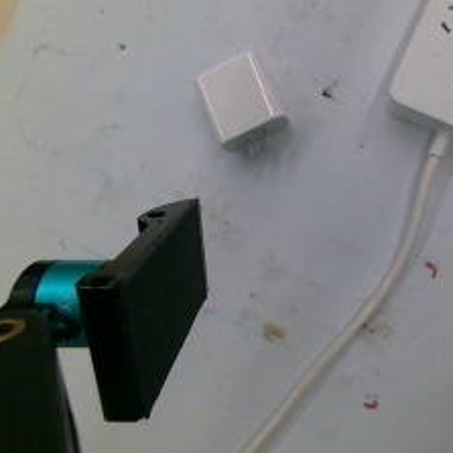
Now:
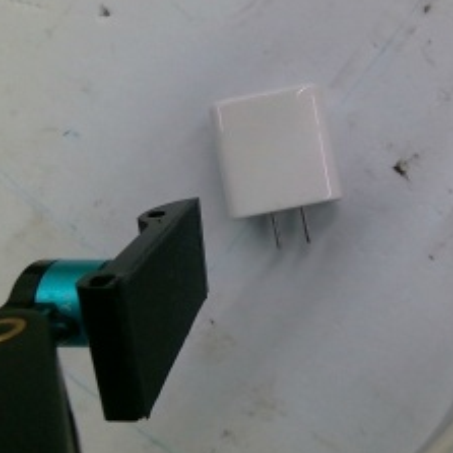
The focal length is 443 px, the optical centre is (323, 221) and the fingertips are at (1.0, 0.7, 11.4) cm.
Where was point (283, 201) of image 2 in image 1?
[248, 127]
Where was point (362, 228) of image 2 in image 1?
[311, 138]
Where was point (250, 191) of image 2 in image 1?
[228, 127]
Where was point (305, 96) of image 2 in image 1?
[246, 57]
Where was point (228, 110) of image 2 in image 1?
[205, 80]
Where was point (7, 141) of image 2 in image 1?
[80, 141]
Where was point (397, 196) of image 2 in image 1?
[329, 112]
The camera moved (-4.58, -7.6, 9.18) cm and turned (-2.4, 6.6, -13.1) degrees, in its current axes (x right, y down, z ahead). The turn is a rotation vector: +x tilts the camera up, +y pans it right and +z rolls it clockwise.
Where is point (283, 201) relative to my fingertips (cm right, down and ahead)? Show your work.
Same point in image 1: (248, 127)
Lens distortion: small
Corrected for the turn = (248, 127) rotated by (2.4, -6.6, 13.1) degrees = (220, 84)
Parallax in y = 84 - 201 = -117 px
Pixels from centre = 84 - 221 = -137 px
Depth = (focal length · move down - pixels from centre · move ahead) / parallax = (443 · (-7.6) - (-137) · 9.18) / (-117) = (-3366.8 - (-1257.66)) / (-117) = -2109.14 / (-117) = 18.0 cm
Right of the camera = (x - centre x) · depth / focal length = (283 - 323) · 18.0 / 443 = -1.6 cm
Down from the camera = (y - centre y) · depth / focal length = (201 - 221) · 18.0 / 443 = -0.8 cm
Offset = (right, down, depth) - fingertips = (-1.6, -0.8, 18.0) - (1.0, 0.7, 11.4) = (-2.6, -1.5, 6.6) cm
Would closing now pinch that exact spot? no
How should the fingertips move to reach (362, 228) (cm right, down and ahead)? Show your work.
Same point in image 1: (311, 138)
Lens distortion: small
Corrected for the turn = (311, 138) rotated by (2.4, -6.6, 13.1) degrees = (281, 112)
Parallax in y = 112 - 228 = -116 px
Pixels from centre = 112 - 221 = -109 px
Depth = (focal length · move down - pixels from centre · move ahead) / parallax = (443 · (-7.6) - (-109) · 9.18) / (-116) = (-3366.8 - (-1000.62)) / (-116) = -2366.18 / (-116) = 20.4 cm
Right of the camera = (x - centre x) · depth / focal length = (362 - 323) · 20.4 / 443 = 1.8 cm
Down from the camera = (y - centre y) · depth / focal length = (228 - 221) · 20.4 / 443 = 0.3 cm
Offset = (right, down, depth) - fingertips = (1.8, 0.3, 20.4) - (1.0, 0.7, 11.4) = (0.8, -0.4, 9.0) cm
Would closing now pinch that exact spot? no
